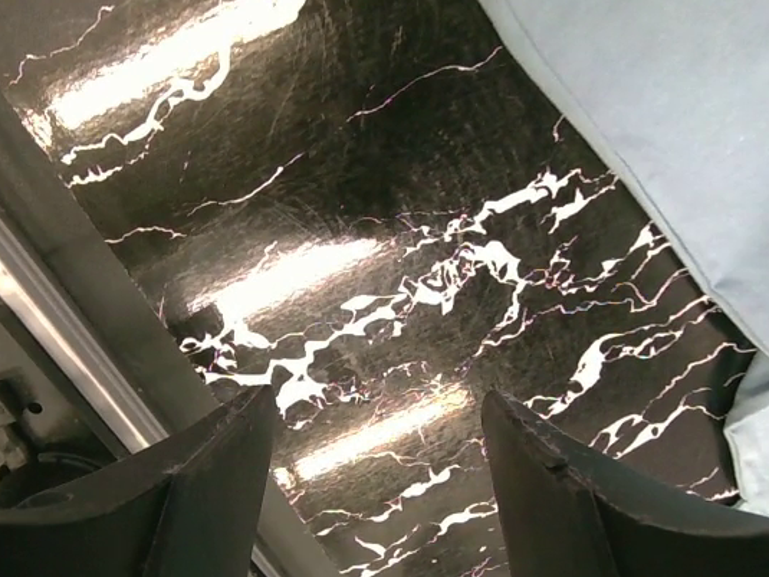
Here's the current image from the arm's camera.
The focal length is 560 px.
Q: From the camera's view, does the metal rail at (53, 292) add to the count of things on the gripper's right side?
A: No
Q: For the metal rail at (53, 292) to be deleted by the crop, which half of the frame should be trimmed off, right or left?
A: Left
